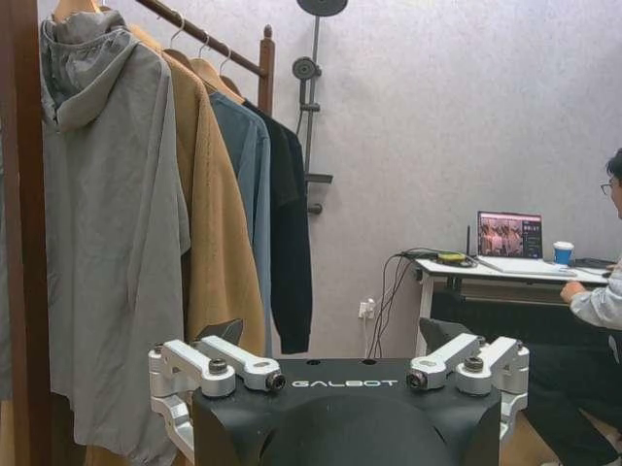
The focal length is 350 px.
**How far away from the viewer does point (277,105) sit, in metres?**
I'd say 1.854 metres.

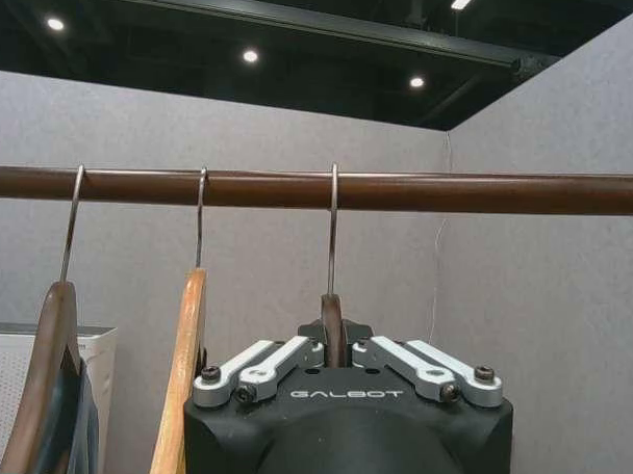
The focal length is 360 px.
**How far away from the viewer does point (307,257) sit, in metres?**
I'd say 1.491 metres.

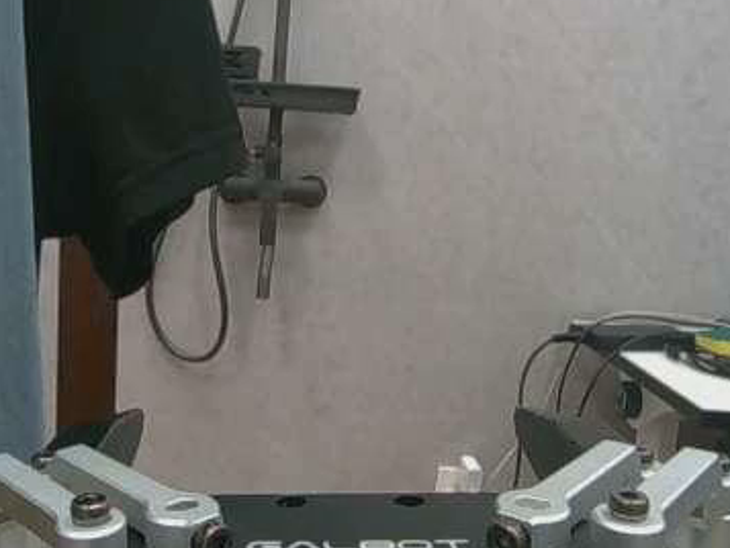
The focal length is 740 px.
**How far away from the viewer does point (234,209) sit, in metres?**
I'd say 1.315 metres.

